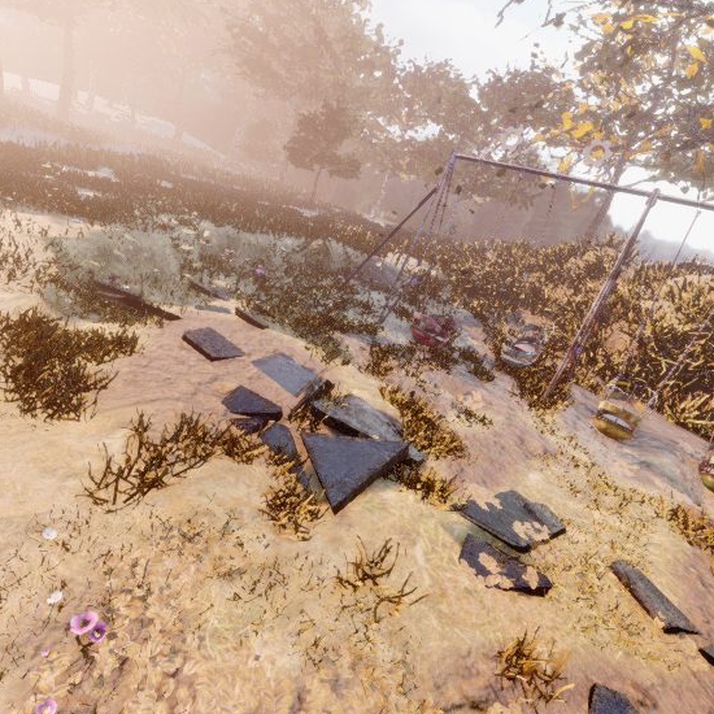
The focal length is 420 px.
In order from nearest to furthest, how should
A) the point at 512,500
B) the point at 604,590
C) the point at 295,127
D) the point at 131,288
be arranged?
1. the point at 604,590
2. the point at 512,500
3. the point at 131,288
4. the point at 295,127

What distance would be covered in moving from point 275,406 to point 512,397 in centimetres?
773

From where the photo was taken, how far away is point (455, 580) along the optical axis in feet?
18.3

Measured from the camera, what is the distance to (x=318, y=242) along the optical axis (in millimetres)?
22123

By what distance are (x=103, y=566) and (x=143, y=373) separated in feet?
15.3

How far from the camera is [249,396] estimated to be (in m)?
8.06

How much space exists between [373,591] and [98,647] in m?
2.89

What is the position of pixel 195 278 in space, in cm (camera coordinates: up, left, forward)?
(262, 537, 1361)

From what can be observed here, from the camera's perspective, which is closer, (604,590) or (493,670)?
(493,670)

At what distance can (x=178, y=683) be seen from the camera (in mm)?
3453

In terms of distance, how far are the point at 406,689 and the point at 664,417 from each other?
46.1 feet

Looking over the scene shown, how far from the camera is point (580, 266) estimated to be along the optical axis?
83.1 feet

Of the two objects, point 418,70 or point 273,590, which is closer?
point 273,590

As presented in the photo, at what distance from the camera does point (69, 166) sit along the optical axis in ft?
75.0

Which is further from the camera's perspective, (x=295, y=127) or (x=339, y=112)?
(x=295, y=127)

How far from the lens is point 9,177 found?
14367mm

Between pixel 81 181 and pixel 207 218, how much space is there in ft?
19.4

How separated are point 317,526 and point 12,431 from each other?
4.25 m

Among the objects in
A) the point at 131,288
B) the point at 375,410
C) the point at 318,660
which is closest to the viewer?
the point at 318,660

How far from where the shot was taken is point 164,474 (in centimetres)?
494

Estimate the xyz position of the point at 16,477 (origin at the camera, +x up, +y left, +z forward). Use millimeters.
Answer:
(-1399, 3990, 4816)

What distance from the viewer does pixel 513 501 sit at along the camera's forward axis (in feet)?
24.7

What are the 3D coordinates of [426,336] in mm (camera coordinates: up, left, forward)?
(679, -2273, 13699)
